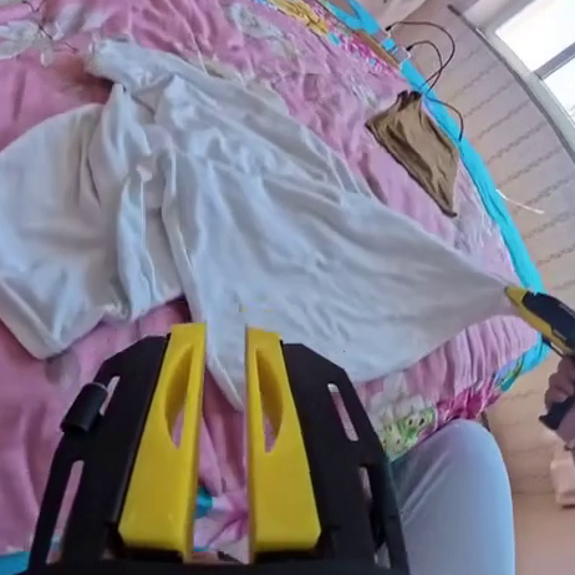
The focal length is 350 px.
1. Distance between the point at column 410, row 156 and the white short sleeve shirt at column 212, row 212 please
0.486 m
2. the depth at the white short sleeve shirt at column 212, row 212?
0.279 m
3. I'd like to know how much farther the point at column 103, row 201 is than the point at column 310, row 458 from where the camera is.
0.155 m
